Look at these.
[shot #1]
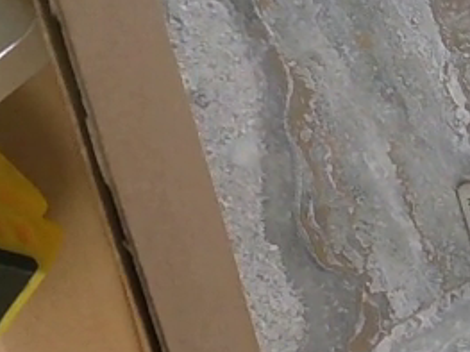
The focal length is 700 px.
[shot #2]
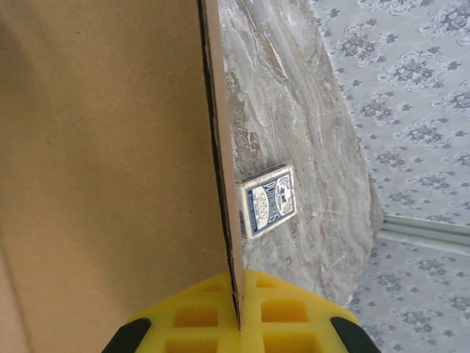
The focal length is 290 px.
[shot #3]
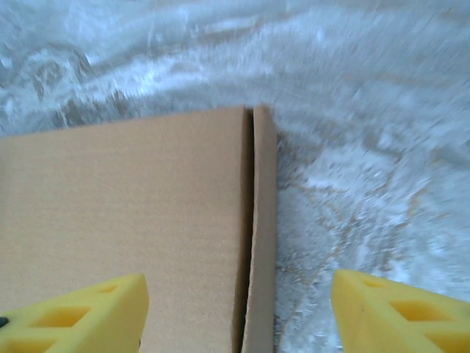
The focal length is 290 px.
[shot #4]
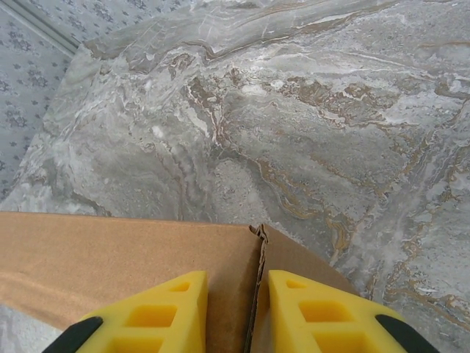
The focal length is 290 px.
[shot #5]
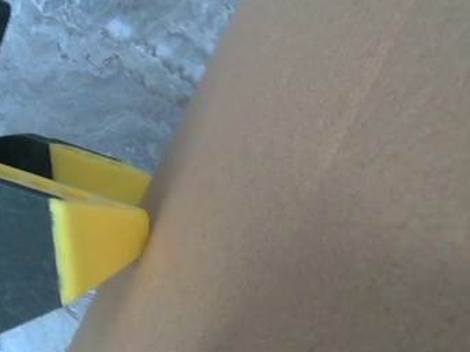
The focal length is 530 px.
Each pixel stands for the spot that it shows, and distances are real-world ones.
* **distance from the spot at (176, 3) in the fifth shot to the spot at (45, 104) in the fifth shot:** 14.2cm
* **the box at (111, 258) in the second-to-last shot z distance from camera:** 12.5cm
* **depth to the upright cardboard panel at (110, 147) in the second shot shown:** 13.6cm
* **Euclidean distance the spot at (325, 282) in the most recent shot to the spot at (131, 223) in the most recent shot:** 11.0cm
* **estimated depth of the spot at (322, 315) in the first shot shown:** 28.9cm
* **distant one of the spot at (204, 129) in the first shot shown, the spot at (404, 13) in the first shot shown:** the spot at (404, 13) in the first shot shown
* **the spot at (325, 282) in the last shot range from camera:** 8.3cm
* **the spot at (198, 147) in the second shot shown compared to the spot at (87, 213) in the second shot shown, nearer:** the spot at (198, 147) in the second shot shown
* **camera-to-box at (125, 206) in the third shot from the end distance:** 18.4cm
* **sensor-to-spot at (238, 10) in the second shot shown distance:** 30.4cm
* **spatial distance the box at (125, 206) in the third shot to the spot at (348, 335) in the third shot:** 14.8cm
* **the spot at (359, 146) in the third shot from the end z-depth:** 18.9cm
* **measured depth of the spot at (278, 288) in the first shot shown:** 28.1cm
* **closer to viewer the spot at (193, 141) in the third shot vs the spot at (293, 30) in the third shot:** the spot at (193, 141) in the third shot
